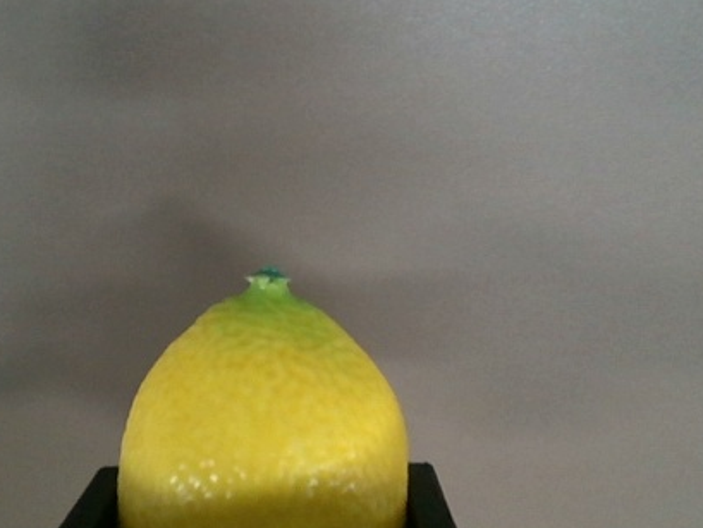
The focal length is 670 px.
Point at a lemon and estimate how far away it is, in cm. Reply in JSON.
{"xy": [265, 454], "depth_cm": 11.4}
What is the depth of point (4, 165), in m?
0.22
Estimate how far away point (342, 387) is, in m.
0.13
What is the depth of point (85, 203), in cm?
22.4
